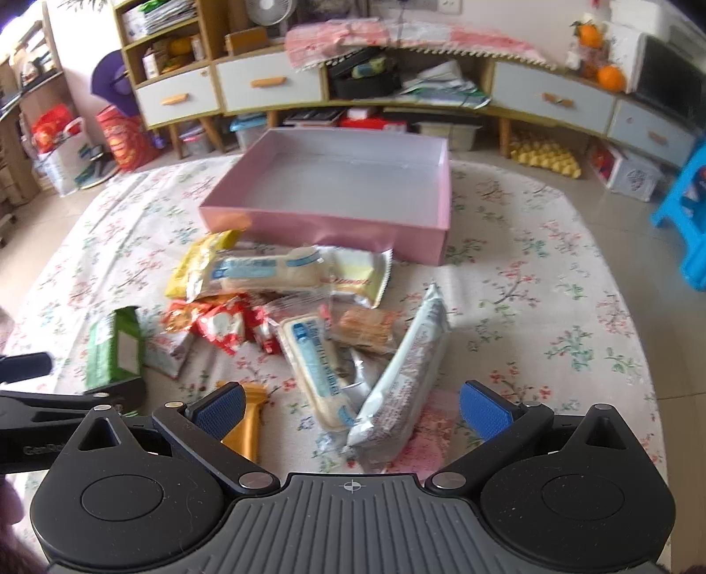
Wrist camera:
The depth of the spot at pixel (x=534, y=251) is 31.9 cm.
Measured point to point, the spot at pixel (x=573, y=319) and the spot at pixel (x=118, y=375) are 39.9 cm apart.
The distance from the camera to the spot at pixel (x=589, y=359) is 23.6 cm.
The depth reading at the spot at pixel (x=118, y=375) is 20.6 cm.
